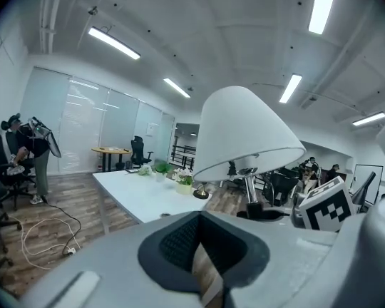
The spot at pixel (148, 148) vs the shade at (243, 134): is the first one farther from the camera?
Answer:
Yes
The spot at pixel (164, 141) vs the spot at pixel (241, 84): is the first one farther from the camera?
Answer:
Yes
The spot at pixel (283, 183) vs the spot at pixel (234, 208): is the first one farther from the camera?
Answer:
No
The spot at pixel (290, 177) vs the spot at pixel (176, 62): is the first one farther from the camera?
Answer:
No
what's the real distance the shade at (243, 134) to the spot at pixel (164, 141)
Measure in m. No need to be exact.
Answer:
4.8m
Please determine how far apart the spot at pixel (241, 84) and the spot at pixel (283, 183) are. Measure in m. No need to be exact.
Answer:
3.4m
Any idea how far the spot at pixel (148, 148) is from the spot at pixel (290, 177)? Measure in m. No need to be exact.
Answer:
4.4m
